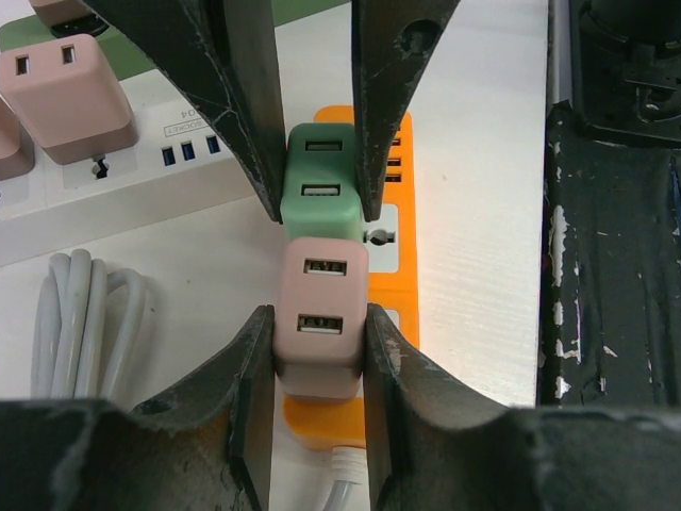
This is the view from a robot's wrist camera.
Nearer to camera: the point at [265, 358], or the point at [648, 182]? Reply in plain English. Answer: The point at [265, 358] is nearer.
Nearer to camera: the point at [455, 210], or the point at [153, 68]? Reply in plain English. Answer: The point at [455, 210] is nearer.
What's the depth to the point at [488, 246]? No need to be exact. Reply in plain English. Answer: Looks like 9 in.
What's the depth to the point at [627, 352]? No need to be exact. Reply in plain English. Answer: 8 in, roughly.
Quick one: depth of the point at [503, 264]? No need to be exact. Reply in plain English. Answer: About 9 in from the camera.
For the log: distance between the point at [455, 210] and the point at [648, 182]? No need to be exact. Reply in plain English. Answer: Looks like 4 in.
